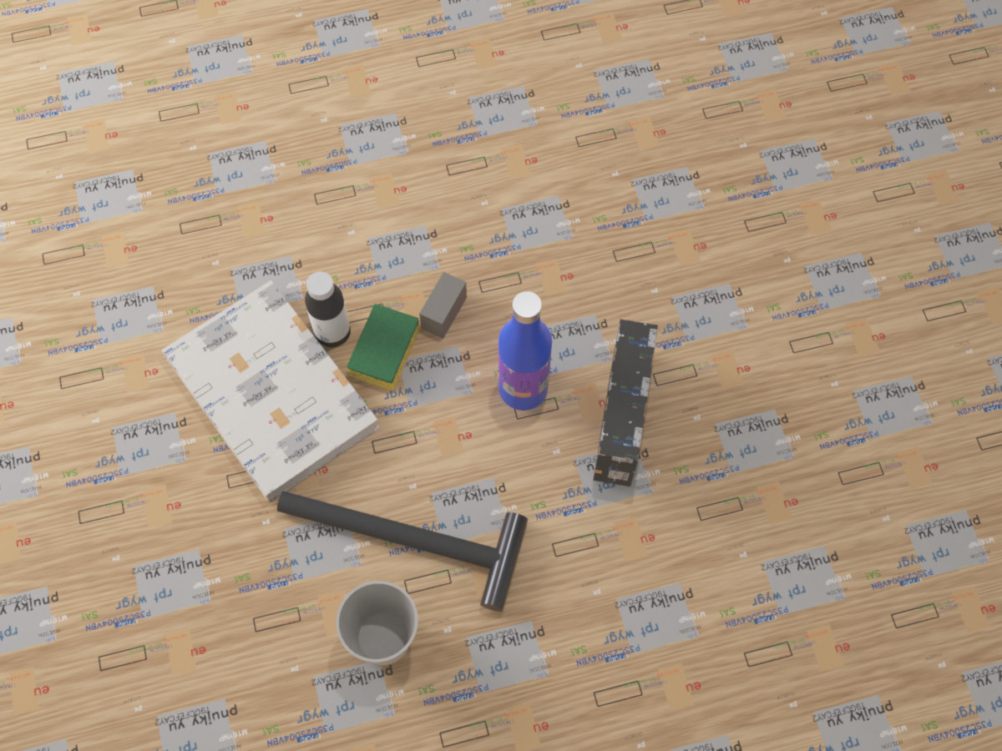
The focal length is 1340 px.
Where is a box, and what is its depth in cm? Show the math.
Pixel: (625, 403)
Edge pixels: (613, 483), (639, 322)
Apparent span = √((639 - 613)² + (483 - 322)²) = 163 px
Real span ≈ 18.9 cm
Depth = focal length × real span / apparent span = 1340 × 18.9 / 163 = 155.4 cm
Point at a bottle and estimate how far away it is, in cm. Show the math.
Pixel: (524, 355)
Edge pixels: (498, 350), (551, 350)
Apparent span = 551 - 498 = 53 px
Real span ≈ 5.8 cm
Depth = focal length × real span / apparent span = 1340 × 5.8 / 53 = 146.6 cm
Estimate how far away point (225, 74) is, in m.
1.795
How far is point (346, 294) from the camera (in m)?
1.667
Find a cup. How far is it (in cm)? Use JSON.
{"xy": [377, 622], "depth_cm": 150.3}
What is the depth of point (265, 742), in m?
1.456
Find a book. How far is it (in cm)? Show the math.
Pixel: (270, 390)
Edge pixels: (218, 313), (325, 464)
Apparent span = √((325 - 218)² + (464 - 313)²) = 185 px
Real span ≈ 23.3 cm
Depth = focal length × real span / apparent span = 1340 × 23.3 / 185 = 168.8 cm
